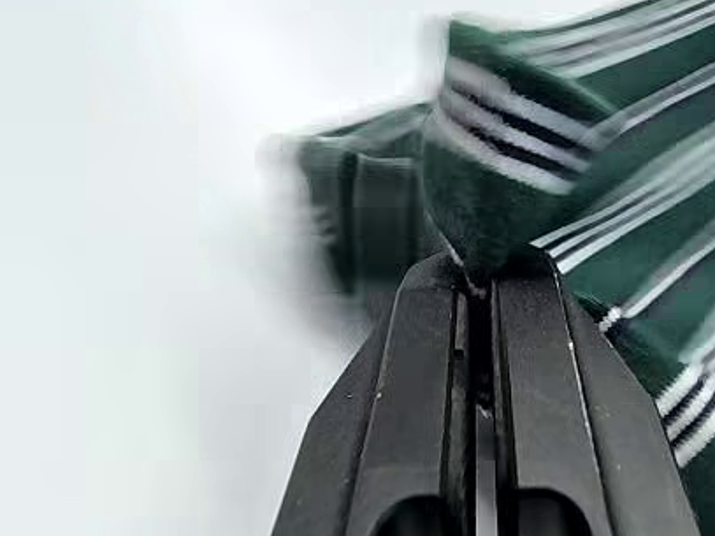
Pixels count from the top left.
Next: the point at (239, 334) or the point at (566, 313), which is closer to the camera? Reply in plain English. The point at (566, 313) is the nearer one.
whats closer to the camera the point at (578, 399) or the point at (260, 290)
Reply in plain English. Pretty sure it's the point at (578, 399).
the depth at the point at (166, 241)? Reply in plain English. Looks like 17.7 cm.
